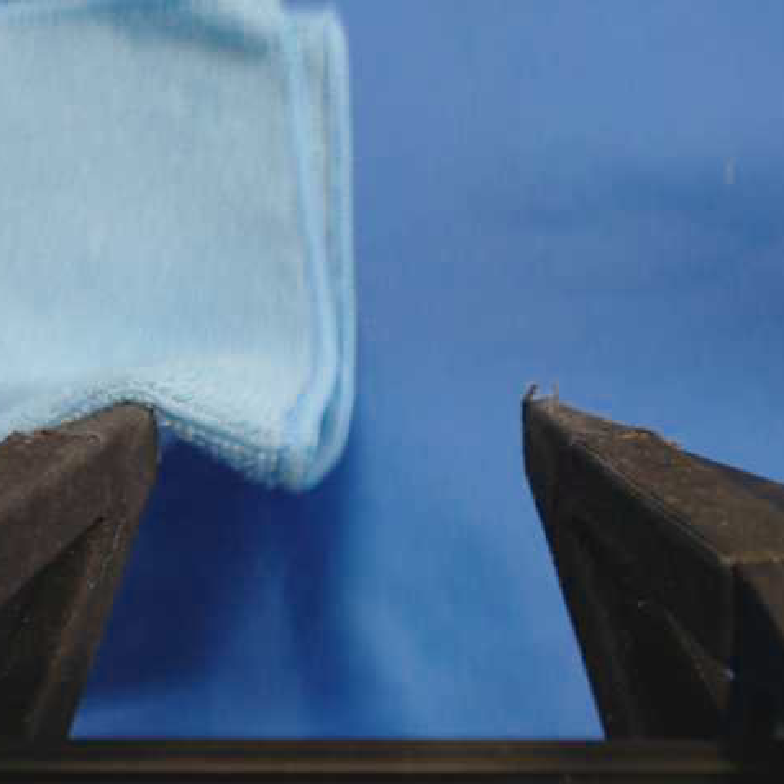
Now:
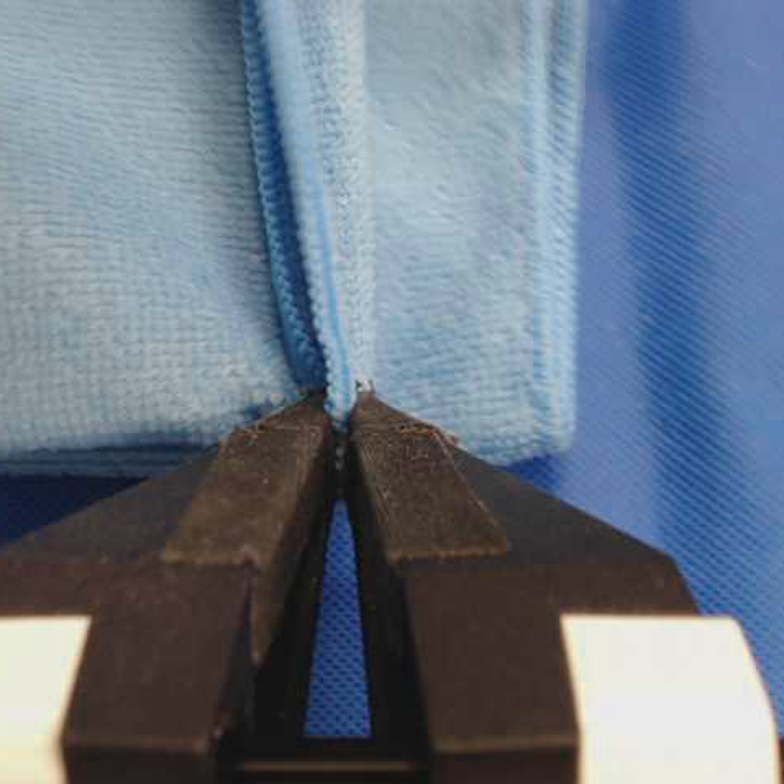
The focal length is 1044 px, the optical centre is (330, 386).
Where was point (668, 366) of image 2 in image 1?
[321, 643]
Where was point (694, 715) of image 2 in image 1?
out of view
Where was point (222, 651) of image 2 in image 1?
on the gripper
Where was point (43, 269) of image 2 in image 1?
out of view
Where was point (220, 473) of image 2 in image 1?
on the gripper
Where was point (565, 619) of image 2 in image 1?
out of view
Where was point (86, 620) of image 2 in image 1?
out of view
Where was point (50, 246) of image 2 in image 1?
out of view
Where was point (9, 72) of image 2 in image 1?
out of view
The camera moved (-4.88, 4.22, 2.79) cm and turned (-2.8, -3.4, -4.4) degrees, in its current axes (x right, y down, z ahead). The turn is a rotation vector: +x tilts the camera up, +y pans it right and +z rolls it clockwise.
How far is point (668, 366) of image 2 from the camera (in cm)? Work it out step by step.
Match in image 1: (321, 643)
Lens distortion: small
Corrected for the turn = (321, 643) rotated by (2.8, 3.4, 4.4) degrees = (365, 591)
Shift in x = 365 - 668 = -303 px
Pixels from centre = 365 - 330 = 35 px
Depth = (focal length × move right - pixels from centre × move ahead) / shift = (1044 × (-4.88) - 35 × 2.79) / (-303) = (-5094.72 - 97.65) / (-303) = -5192.37 / (-303) = 17.1 cm
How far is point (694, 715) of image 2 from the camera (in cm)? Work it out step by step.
Match in image 1: out of view, so can't triangulate
Depth by eye ≈ 6.5 cm
